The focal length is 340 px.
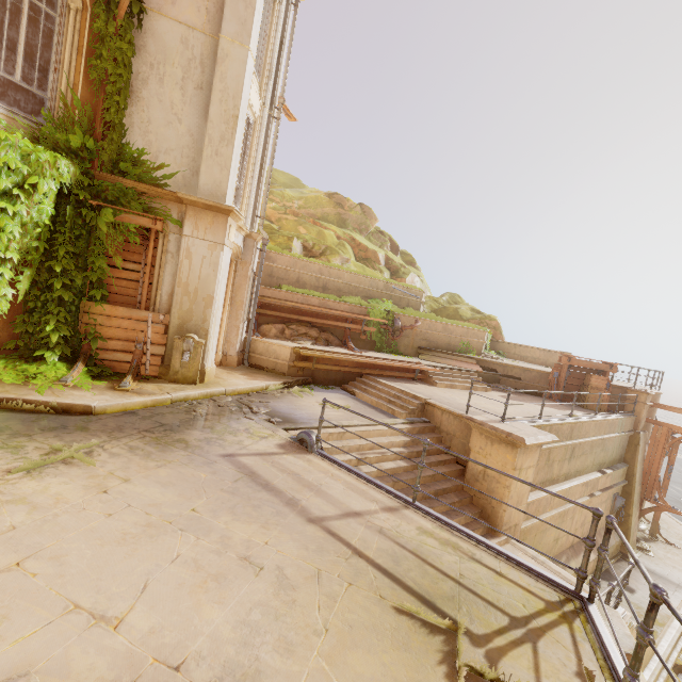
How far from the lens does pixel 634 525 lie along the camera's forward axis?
48.1ft

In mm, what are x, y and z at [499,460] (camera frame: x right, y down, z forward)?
(3676, 2785, 7922)

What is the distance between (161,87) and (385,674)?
1101 cm

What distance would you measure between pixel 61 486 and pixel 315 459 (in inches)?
137

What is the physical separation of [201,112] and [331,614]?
10156 millimetres

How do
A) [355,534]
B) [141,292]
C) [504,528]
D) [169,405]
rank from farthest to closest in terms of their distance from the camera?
[141,292] → [504,528] → [169,405] → [355,534]

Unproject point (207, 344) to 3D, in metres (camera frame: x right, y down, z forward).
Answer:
(-3.46, 0.10, 8.83)

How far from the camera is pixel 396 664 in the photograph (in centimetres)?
264

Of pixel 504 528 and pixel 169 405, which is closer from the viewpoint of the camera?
pixel 169 405

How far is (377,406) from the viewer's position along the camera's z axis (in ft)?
34.7

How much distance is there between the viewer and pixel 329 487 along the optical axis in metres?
5.13

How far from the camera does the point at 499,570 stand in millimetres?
3959

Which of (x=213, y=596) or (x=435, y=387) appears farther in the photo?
(x=435, y=387)

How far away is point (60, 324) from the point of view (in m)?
7.39

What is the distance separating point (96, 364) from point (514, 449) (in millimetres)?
9863

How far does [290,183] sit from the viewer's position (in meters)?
30.2

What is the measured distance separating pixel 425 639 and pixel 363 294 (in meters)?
14.9

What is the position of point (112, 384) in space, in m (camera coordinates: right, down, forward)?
(-5.01, 0.95, 7.48)

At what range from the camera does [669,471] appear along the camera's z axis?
16.2 metres

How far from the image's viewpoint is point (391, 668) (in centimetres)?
260

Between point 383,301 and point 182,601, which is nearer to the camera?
point 182,601

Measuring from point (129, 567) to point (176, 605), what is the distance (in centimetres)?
64

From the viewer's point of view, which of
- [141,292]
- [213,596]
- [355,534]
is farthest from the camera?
[141,292]
